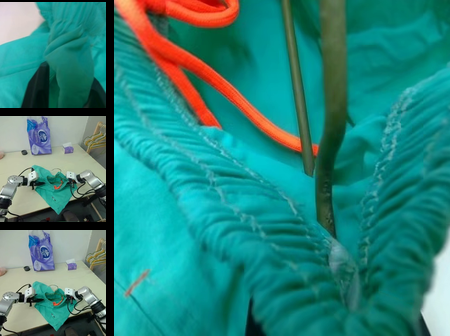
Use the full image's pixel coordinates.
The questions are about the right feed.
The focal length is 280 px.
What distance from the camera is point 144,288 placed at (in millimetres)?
122

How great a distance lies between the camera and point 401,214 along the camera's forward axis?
0.082m

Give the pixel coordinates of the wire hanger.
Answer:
(331, 105)

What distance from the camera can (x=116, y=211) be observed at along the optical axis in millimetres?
136

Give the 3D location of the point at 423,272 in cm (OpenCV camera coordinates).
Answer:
(3.8, 2.8, 7.4)

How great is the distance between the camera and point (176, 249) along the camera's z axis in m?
0.129

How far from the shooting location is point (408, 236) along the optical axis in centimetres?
7.7

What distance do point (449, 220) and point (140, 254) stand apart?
0.129m

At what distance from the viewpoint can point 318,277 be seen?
0.076 metres

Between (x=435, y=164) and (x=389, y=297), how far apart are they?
0.142 ft

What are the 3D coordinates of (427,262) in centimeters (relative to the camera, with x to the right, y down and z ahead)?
(4.0, 2.6, 7.5)

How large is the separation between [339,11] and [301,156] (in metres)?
0.056

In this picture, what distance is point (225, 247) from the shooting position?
0.075 metres

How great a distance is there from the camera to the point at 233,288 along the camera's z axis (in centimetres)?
11.4

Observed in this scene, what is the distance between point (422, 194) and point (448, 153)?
0.017 metres

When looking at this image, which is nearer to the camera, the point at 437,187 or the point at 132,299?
the point at 437,187

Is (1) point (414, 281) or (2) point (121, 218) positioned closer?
(1) point (414, 281)
